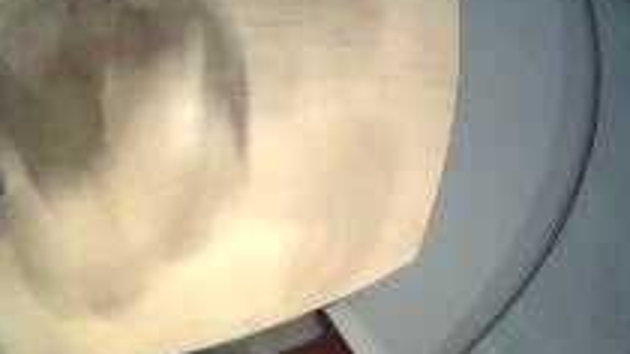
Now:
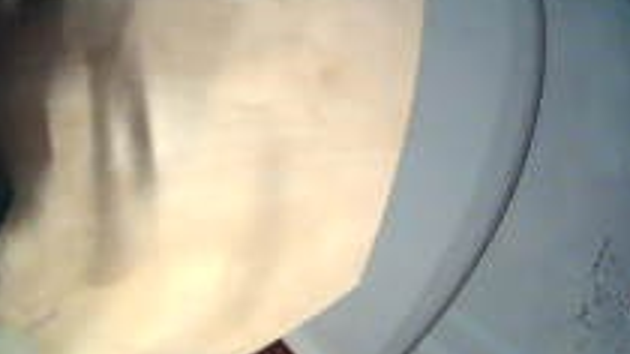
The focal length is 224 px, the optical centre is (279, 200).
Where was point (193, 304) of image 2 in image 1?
[214, 244]
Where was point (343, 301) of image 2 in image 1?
[403, 292]
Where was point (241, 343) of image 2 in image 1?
[273, 306]
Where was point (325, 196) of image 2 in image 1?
[364, 135]
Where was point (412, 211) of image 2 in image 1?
[480, 193]
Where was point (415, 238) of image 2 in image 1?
[483, 224]
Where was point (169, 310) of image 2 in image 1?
[188, 247]
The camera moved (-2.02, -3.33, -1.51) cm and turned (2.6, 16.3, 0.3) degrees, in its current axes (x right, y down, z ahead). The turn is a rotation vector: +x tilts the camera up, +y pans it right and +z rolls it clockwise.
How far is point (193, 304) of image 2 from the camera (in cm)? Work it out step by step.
Match in image 1: (214, 244)
Lens distortion: too large to triangulate
Depth ~ 13.0 cm
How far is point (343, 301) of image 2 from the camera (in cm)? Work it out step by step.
Match in image 1: (403, 292)
Lens distortion: too large to triangulate
Depth ~ 102.4 cm
